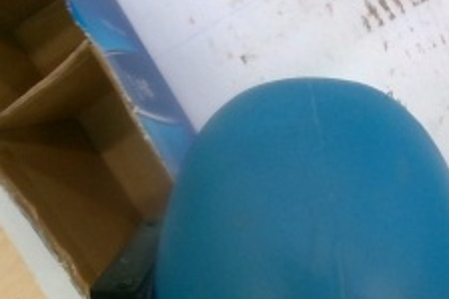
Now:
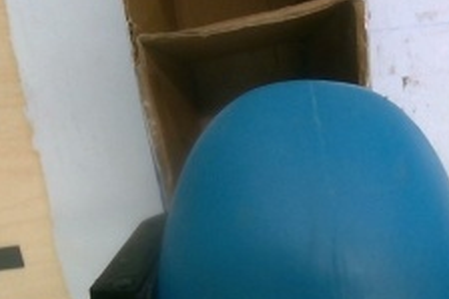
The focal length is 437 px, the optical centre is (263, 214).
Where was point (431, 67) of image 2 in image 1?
[260, 38]
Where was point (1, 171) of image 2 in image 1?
out of view
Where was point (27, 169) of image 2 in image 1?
[0, 242]
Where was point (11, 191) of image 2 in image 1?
out of view
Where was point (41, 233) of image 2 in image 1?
[31, 286]
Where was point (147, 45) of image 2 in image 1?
out of view
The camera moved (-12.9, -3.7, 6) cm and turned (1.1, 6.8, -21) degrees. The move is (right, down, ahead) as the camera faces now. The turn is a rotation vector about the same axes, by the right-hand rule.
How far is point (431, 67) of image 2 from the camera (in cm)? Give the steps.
Match in image 1: (260, 38)
Lens distortion: small
Corrected for the turn = (260, 38) rotated by (-1.1, -6.8, 21) degrees = (271, 49)
Disparity in x = 271 - 431 = -160 px
Pixels from centre = 271 - 263 = 8 px
Depth = (focal length * move right - pixels from centre * move ahead) / disparity = (437 * (-12.9) - 8 * 6) / (-160) = (-5637.3 - 48) / (-160) = -5685.3 / (-160) = 35.5 cm
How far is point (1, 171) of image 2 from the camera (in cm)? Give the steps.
Match in image 1: out of view, so can't triangulate
Estimated depth ≈ 37.9 cm
